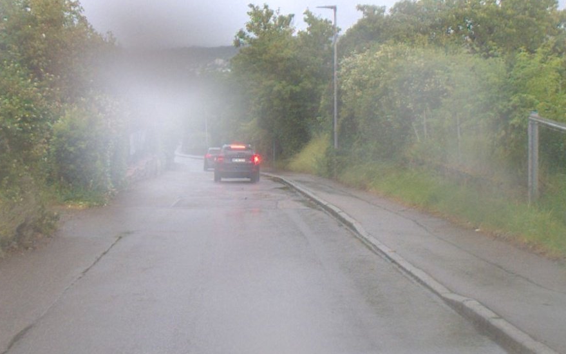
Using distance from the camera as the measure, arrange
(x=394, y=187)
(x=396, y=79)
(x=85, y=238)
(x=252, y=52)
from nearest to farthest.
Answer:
(x=85, y=238), (x=394, y=187), (x=396, y=79), (x=252, y=52)

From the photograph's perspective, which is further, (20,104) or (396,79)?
(396,79)

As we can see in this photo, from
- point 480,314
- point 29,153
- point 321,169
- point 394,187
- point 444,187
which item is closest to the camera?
point 480,314

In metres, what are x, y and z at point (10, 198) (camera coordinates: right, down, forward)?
(-3.45, 0.26, 13.17)

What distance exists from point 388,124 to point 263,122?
35727 mm

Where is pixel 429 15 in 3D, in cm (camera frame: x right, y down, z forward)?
(534, -562, 3767)

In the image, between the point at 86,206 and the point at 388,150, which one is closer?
the point at 86,206

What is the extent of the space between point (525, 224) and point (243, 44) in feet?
171

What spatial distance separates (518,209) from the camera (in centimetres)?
1584

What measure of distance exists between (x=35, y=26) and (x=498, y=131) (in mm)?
7908

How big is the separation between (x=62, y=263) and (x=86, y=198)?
1055cm

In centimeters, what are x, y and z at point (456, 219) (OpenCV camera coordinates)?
(298, 69, 1794)

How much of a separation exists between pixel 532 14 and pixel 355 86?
9.90 meters

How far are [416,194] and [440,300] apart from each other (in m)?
12.3

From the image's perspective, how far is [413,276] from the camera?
12175 mm

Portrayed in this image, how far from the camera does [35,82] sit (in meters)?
14.6

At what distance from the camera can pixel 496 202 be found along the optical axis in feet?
55.5

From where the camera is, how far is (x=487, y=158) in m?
20.2

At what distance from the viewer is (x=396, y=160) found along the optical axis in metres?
29.4

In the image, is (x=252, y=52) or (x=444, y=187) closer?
(x=444, y=187)

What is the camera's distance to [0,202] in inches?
492

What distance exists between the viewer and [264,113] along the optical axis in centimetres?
6514

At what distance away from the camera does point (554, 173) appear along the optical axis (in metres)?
17.2
